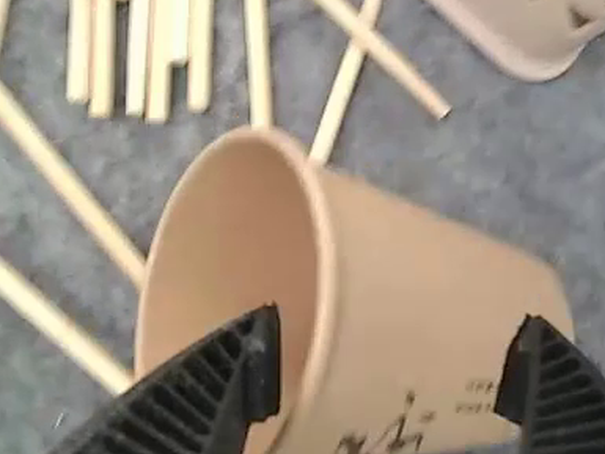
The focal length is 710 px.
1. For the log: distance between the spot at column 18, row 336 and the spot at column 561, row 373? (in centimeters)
Approx. 13.6 centimeters.
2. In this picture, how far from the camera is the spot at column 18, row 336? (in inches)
Approx. 7.3 inches.
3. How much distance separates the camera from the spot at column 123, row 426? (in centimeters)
Approx. 9.9 centimeters.
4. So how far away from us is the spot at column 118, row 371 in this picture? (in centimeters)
Approx. 18.5 centimeters.
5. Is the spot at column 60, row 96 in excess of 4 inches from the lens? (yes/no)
Yes.
